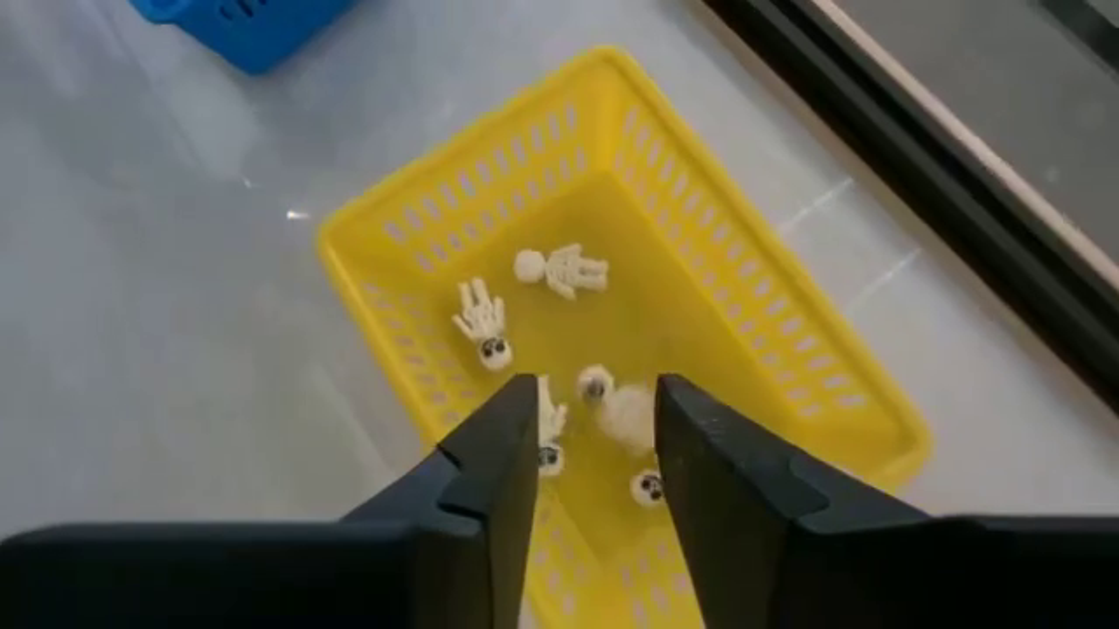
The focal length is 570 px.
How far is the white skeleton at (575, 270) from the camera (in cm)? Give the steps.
Physical span ~ 3.3 cm
Endpoints: (519, 278), (607, 267)
Span in pixels = sqrt((607 - 519)**2 + (278 - 267)**2) = 89 px
Distance from the camera = focal length * physical span / span in pixels = 570 * 3.3 / 89 = 21.1 cm
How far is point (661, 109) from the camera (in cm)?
17.2
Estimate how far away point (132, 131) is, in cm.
24.9
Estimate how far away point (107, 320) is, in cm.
23.1
